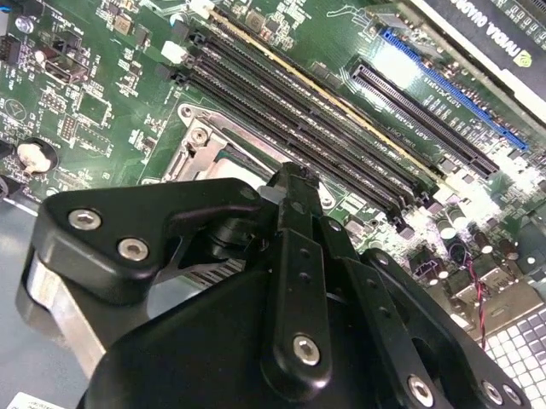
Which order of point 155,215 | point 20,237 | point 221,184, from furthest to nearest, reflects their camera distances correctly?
1. point 20,237
2. point 221,184
3. point 155,215

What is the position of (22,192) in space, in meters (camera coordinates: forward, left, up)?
(0.225, 0.167, 0.007)

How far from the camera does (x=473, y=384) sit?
0.08 m

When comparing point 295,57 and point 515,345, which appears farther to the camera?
point 515,345

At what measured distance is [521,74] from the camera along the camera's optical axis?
91mm

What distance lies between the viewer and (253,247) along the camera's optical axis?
4.40 inches

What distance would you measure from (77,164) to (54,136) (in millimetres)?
20

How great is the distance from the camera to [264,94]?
0.556 feet

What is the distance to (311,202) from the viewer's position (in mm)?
134

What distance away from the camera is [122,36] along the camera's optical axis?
164mm

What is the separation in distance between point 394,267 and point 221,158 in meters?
0.11

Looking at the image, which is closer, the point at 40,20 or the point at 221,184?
the point at 221,184

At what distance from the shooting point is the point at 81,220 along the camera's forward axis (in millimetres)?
70

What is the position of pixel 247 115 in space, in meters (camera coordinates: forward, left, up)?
(0.175, 0.012, 0.045)

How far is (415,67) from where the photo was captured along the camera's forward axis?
156 millimetres

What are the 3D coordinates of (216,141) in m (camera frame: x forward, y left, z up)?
(0.181, 0.029, 0.033)

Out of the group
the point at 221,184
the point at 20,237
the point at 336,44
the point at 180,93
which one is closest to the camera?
the point at 221,184

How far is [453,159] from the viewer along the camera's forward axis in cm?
17.6

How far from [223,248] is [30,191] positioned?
18.9 cm

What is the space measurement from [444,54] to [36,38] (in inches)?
7.43

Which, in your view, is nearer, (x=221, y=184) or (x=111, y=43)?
(x=221, y=184)

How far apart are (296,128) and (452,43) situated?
9.2 centimetres
